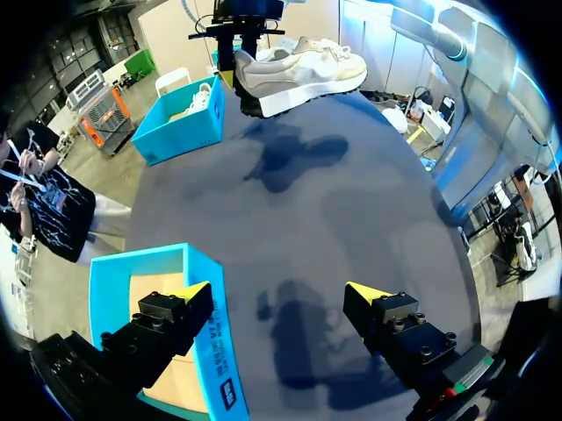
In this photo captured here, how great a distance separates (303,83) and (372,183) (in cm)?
31.5

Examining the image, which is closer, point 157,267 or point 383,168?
point 157,267

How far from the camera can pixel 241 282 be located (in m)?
0.354

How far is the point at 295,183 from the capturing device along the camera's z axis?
1.499ft

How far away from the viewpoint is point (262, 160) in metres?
0.505

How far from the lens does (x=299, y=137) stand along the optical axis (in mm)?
543

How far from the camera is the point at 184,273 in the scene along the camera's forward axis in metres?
0.227

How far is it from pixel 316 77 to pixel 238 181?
32.4 centimetres

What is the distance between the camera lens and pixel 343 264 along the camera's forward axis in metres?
0.354

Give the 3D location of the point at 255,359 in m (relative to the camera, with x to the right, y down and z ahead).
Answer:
(-0.045, 0.279, 0.277)

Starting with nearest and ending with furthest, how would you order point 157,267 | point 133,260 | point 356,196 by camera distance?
point 133,260 < point 157,267 < point 356,196

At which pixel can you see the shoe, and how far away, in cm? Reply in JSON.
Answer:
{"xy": [303, 65], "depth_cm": 20.9}

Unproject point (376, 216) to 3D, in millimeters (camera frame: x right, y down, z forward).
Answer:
(229, 3, 397)

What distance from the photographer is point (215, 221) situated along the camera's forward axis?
427 millimetres

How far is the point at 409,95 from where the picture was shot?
1.909 meters

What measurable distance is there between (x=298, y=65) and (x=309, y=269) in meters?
0.364

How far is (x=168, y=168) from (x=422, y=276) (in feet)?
2.634

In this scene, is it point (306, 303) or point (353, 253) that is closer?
point (306, 303)
